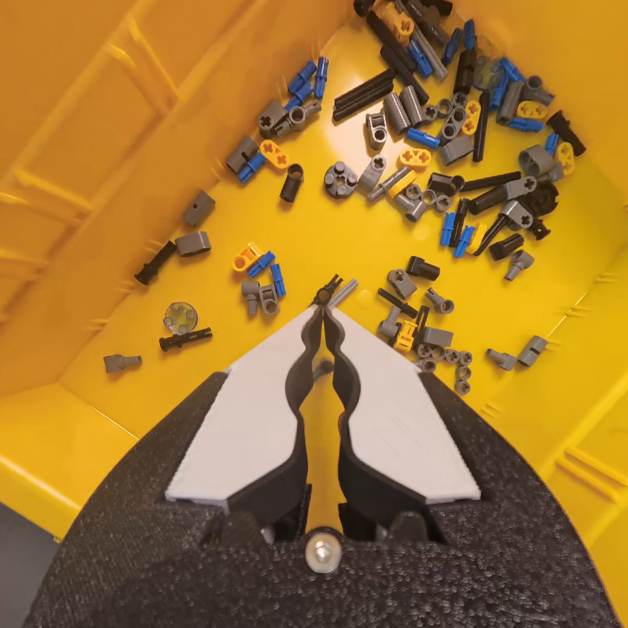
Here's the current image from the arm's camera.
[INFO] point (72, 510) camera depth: 0.122 m
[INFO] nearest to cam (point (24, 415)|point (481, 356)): point (24, 415)
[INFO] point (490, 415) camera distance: 0.169 m
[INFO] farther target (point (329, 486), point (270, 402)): point (329, 486)
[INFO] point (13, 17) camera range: 0.071 m
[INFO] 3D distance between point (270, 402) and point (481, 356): 0.136 m
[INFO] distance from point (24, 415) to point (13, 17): 0.139 m
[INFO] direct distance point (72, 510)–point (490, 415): 0.194 m
